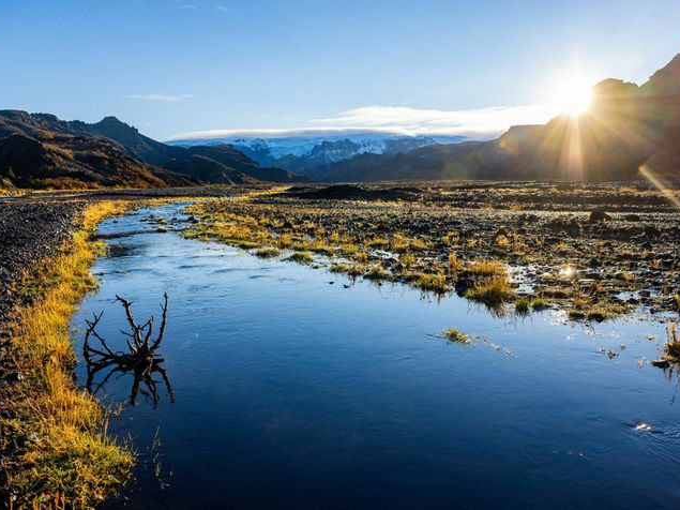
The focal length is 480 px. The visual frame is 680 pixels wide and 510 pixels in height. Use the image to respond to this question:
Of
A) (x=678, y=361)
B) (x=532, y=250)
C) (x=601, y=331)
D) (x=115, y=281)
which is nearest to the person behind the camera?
(x=678, y=361)

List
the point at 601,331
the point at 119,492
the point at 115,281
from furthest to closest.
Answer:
the point at 115,281, the point at 601,331, the point at 119,492

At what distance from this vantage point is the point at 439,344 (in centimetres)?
1393

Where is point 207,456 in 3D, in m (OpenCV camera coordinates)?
(-2.31, 3.51, 8.37)

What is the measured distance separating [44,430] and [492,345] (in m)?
11.0

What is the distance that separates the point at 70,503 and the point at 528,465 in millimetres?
7256

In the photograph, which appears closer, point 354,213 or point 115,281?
point 115,281

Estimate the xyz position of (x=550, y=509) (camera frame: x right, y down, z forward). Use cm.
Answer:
(310, 374, 714)

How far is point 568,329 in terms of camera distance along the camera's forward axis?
14.9m

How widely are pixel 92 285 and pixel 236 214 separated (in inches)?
1561

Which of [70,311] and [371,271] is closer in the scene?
[70,311]

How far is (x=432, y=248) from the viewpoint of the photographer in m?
30.2

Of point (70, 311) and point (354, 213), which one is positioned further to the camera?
point (354, 213)

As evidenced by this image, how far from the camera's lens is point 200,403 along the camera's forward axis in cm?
1033

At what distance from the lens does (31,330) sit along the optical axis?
13.8m

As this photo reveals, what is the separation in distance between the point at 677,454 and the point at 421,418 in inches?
173

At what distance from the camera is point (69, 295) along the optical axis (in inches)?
729

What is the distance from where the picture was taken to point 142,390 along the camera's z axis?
11.1 metres

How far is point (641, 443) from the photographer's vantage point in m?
8.76

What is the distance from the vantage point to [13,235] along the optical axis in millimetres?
33127

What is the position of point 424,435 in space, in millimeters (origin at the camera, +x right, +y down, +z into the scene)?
(1582, 3376, 9065)

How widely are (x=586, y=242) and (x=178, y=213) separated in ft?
169

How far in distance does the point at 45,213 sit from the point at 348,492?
57.0 m
